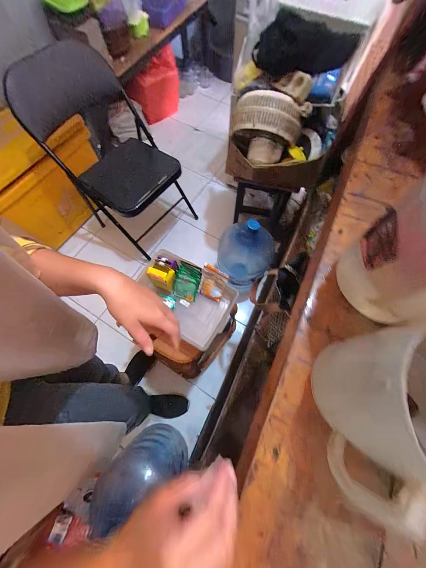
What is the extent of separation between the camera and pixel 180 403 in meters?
1.025

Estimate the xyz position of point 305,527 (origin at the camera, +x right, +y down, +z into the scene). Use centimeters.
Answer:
(9.6, 25.2, 21.7)

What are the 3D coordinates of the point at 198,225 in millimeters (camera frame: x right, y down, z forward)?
(-100, -416, 1503)

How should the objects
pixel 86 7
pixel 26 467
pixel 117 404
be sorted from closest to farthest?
pixel 26 467 → pixel 117 404 → pixel 86 7

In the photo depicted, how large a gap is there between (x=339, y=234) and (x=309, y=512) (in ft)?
1.146

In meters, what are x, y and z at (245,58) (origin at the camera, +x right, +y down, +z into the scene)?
(0.107, -0.727, 0.679)

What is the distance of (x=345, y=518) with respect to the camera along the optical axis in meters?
0.217

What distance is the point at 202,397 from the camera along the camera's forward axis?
105.2cm

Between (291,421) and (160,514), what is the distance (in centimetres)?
16.3

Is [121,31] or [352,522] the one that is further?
[121,31]

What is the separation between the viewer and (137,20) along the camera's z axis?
1143 mm

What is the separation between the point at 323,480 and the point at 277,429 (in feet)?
0.213

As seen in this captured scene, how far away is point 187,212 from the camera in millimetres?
1439

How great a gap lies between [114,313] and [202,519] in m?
0.232

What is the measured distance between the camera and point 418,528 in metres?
0.116

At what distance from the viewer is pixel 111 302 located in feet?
0.931

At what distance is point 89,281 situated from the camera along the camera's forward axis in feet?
0.916

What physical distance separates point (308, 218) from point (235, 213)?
915mm

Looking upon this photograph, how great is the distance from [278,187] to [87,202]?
983 mm

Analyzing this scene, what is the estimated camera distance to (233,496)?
0.646ft

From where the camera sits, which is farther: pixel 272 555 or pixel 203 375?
pixel 203 375

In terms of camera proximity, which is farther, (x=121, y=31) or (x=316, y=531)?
(x=121, y=31)

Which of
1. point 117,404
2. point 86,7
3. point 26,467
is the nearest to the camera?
point 26,467
